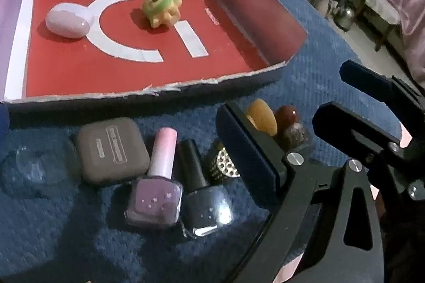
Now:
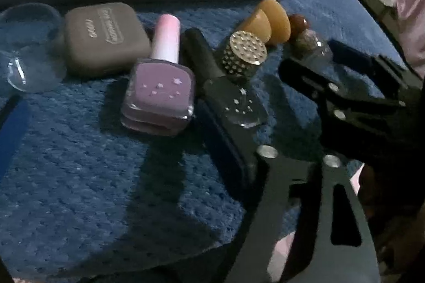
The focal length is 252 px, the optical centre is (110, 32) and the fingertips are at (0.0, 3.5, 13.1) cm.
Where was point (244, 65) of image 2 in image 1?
[225, 177]
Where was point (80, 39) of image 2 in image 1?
[92, 160]
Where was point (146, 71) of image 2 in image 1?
[144, 187]
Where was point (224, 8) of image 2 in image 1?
[220, 102]
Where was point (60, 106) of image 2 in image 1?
[77, 208]
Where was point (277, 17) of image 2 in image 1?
[264, 120]
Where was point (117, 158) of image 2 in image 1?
[121, 247]
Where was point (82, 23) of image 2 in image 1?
[93, 143]
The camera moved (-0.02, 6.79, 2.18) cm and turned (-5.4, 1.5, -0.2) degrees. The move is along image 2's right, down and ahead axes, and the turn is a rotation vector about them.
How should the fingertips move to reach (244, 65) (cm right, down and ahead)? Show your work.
In image 1: (225, 177)
Lens distortion: too large to triangulate
Depth ≈ 13.0 cm
Right of the camera ≈ 7.8 cm
Down from the camera ≈ 1.9 cm
From the fingertips = (right, down, depth) − fingertips = (7.8, 1.9, 13.0) − (0.0, 3.5, 13.1) = (7.8, -1.6, -0.1) cm
Between the fingers? no
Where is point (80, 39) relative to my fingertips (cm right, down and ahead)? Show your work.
In image 1: (92, 160)
Lens distortion: too large to triangulate
Depth ≈ 14.4 cm
Right of the camera = (x − centre x) × depth / focal length = (80 − 110) × 14.4 / 252 = -1.7 cm
Down from the camera = (y − centre y) × depth / focal length = (39 − 32) × 14.4 / 252 = 0.4 cm
From the fingertips = (right, down, depth) − fingertips = (-1.7, 0.4, 14.4) − (0.0, 3.5, 13.1) = (-1.7, -3.1, 1.3) cm
Between the fingers? no
